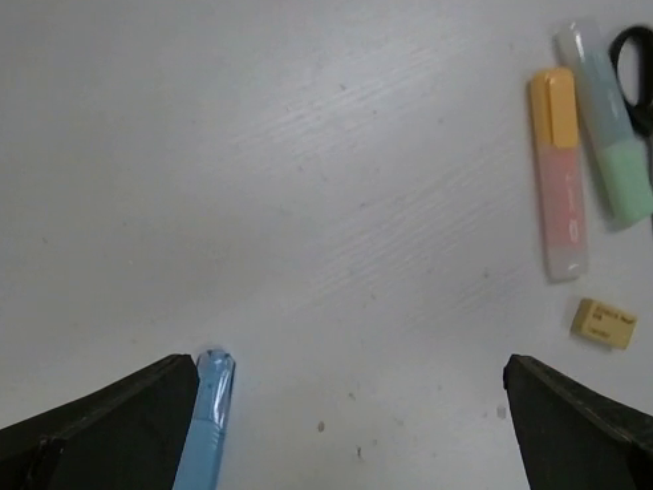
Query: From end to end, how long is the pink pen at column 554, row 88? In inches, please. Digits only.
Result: 4.6
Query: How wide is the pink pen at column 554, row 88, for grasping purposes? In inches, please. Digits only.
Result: 0.9
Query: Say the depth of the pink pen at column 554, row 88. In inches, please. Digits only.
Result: 11.2
